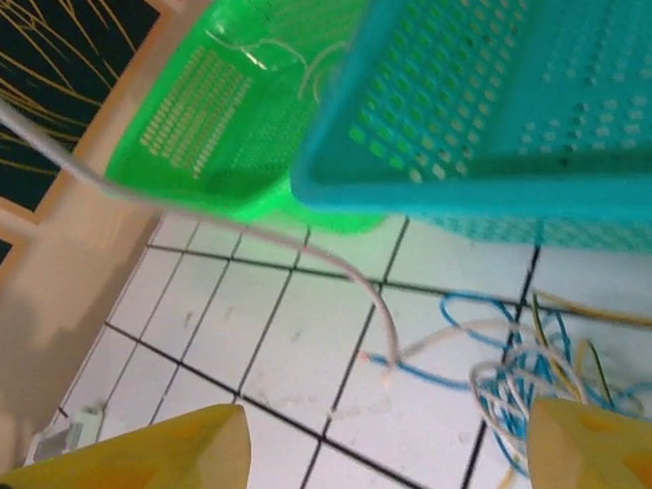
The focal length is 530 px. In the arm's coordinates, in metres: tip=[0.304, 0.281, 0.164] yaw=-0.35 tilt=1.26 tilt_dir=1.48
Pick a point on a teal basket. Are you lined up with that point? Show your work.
Teal basket: at (563, 75)
Going straight down, the gripper lands: below the image
Error right in the image ≈ 0.033 m
Error up in the image ≈ 0.244 m
Image right, in the arm's axes = (cos(yaw), sin(yaw)) = (cos(-0.35), sin(-0.35)) = (0.939, -0.343)
Image up, in the arm's axes = (-sin(yaw), cos(yaw)) = (0.343, 0.939)
Move = error right × image right + error up × image up = 0.033 × (0.939, -0.343) + 0.244 × (0.343, 0.939) = (0.115, 0.218) m
Target = tip + move = (0.304, 0.281) + (0.115, 0.218) = (0.419, 0.499) m
Distance to move = √(0.115² + 0.218²) = 0.246 m
Lined up (within 0.02 m)? 0.246 ≥ 0.02, so no
